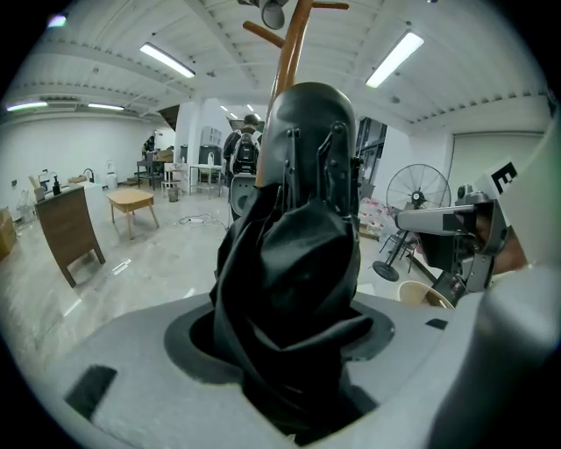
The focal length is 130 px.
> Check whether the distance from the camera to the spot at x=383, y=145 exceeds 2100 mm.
Yes
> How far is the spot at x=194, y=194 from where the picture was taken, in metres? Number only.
3.163
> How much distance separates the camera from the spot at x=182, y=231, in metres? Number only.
1.554
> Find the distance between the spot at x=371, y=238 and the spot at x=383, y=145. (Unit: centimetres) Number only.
376.6
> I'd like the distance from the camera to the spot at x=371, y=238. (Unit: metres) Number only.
2.506
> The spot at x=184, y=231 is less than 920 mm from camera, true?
No
